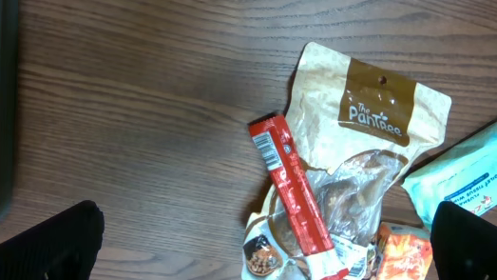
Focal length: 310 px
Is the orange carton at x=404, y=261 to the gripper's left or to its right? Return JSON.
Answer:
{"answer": "right"}
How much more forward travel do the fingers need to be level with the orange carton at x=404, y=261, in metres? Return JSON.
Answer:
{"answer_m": 0.137}
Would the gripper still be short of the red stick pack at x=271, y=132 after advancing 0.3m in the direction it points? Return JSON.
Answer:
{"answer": false}
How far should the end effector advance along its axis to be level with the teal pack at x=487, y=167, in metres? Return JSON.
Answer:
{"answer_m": 0.169}
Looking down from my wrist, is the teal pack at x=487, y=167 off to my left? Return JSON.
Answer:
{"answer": false}
